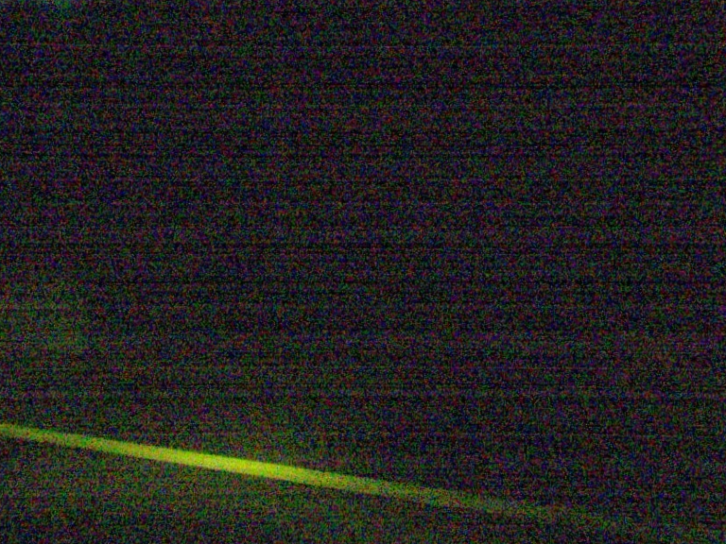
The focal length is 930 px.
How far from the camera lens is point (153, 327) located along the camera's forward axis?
1523cm

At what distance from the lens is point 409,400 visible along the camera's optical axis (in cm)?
883

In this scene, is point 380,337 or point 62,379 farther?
point 380,337

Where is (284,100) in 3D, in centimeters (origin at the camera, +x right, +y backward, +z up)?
(-161, -1867, 335)

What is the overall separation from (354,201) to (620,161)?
521 centimetres

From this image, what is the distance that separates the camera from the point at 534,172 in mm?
17740

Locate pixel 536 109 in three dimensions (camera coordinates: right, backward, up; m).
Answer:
(3.61, -19.32, 3.27)

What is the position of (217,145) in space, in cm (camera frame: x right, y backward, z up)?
(-378, -2394, 316)

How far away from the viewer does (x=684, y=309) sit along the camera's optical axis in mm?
12217

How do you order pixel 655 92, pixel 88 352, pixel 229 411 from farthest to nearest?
pixel 655 92 > pixel 88 352 > pixel 229 411

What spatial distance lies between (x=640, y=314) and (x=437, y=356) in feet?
10.9

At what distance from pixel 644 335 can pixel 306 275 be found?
631 centimetres

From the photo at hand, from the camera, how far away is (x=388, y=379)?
11281 mm

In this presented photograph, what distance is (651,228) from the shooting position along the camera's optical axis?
14.0m

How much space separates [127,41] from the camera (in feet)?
78.7

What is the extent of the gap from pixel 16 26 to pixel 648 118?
18.9 meters

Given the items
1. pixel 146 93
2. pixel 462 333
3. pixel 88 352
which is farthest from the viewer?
pixel 146 93

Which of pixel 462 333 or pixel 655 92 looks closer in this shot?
pixel 462 333

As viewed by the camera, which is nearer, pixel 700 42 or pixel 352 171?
pixel 700 42

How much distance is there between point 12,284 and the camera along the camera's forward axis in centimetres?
1871

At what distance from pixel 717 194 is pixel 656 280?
10.1 feet

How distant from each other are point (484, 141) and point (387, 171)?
222cm

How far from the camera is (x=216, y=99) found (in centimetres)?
1988
